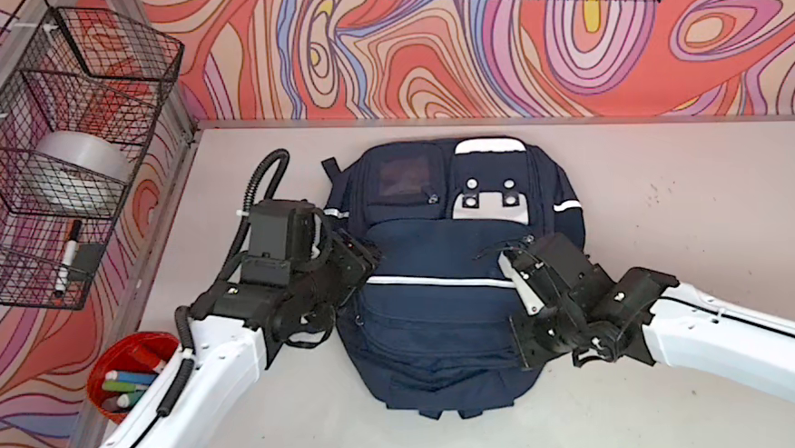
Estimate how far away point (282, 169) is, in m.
0.731
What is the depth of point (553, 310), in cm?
71.7
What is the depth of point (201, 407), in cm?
49.3
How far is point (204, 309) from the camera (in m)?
0.578
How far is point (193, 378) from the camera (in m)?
0.510
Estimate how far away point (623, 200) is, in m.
1.127
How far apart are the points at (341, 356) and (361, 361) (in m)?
0.037
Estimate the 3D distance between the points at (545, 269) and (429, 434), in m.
0.348
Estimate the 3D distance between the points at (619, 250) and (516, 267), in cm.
40.5
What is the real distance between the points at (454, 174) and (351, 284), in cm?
33.1
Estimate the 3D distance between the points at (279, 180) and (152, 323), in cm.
39.5
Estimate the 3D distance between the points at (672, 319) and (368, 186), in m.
0.578
